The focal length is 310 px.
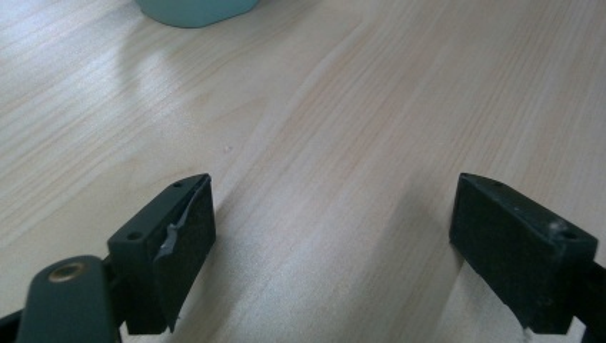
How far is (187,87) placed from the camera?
135 millimetres

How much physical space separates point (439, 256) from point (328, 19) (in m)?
0.126

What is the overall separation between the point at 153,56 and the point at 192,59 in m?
0.019

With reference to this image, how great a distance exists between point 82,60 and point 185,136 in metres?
0.070

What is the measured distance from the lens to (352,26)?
0.157 metres

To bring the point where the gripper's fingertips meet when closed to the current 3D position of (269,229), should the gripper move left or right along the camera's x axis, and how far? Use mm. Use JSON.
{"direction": "left", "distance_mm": 22}

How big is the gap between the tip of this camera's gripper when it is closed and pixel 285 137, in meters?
0.028

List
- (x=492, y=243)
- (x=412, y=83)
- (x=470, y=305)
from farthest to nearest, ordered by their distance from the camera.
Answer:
(x=412, y=83) → (x=470, y=305) → (x=492, y=243)

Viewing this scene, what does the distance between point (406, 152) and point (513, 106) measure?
0.056 m

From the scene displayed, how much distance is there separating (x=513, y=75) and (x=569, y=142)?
39 millimetres

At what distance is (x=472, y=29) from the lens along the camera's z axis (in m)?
0.158

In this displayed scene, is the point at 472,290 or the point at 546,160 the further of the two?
the point at 546,160

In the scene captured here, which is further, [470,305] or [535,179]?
[535,179]

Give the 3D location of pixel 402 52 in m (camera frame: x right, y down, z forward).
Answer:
(0.049, -0.057, 0.148)

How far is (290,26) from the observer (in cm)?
15.6

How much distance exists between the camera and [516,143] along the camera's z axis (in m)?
0.123

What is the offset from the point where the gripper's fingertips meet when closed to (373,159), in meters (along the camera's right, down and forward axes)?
(0.017, -0.011, 0.006)

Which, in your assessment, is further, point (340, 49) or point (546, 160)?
point (340, 49)

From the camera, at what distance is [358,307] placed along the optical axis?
0.093 metres

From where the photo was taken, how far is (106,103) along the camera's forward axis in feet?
0.427

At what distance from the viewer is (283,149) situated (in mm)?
120

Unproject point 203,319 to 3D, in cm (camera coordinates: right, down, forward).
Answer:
(-2.9, 4.4, 9.1)

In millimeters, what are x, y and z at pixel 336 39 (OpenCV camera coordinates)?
(17, -65, 152)

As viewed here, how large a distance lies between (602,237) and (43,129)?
211 millimetres

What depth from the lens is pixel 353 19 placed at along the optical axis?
0.160 meters

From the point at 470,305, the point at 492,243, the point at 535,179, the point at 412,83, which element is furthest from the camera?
the point at 412,83

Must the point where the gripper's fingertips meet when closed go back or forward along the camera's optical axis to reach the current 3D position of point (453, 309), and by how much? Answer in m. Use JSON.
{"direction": "back", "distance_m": 0.019}
